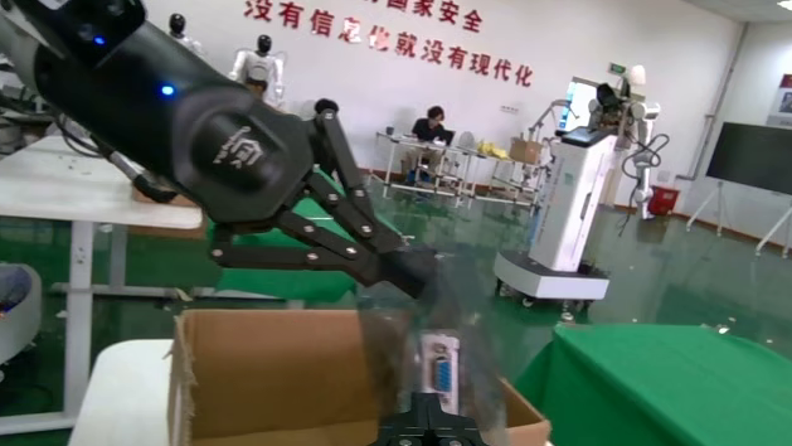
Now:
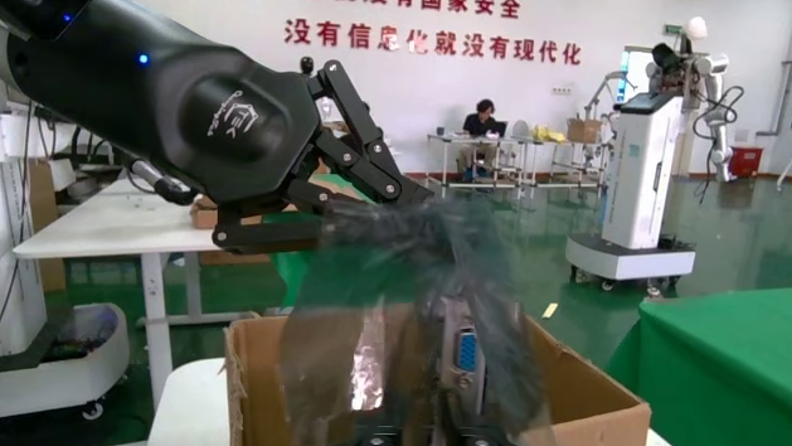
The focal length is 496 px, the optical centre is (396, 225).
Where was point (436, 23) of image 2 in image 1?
[399, 23]
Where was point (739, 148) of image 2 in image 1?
[660, 187]
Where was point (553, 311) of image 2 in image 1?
[476, 320]
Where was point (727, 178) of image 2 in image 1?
[645, 216]
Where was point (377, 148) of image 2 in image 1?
[359, 192]
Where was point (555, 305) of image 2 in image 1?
[479, 314]
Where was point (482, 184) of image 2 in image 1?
[423, 189]
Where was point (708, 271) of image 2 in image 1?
[618, 298]
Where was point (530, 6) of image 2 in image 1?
[491, 23]
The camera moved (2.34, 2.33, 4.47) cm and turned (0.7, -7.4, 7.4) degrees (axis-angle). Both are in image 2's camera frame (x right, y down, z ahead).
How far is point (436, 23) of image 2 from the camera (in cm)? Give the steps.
Match in image 1: (399, 23)
Lens distortion: small
Without the rotation = (399, 23) rotated by (-0.7, 7.4, -7.4) degrees = (437, 26)
Disparity in y = 26 − 23 = 3 px, too small to triangulate
Depth by eye ≈ 583.4 cm
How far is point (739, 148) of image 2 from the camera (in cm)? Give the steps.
Match in image 1: (660, 187)
Lens distortion: small
Without the rotation = (660, 187) rotated by (-0.7, 7.4, -7.4) degrees = (741, 149)
Disparity in x = 741 − 739 = 2 px, too small to triangulate
Depth by eye ≈ 683.9 cm
